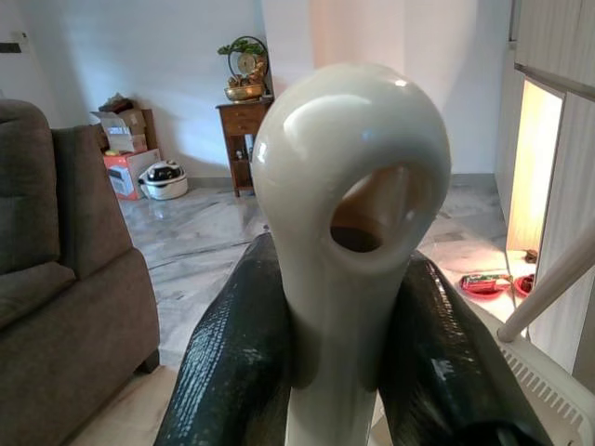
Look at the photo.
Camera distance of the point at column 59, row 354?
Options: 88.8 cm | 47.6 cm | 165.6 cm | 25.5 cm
88.8 cm
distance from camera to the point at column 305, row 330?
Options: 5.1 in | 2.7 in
2.7 in
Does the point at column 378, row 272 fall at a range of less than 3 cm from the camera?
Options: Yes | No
No
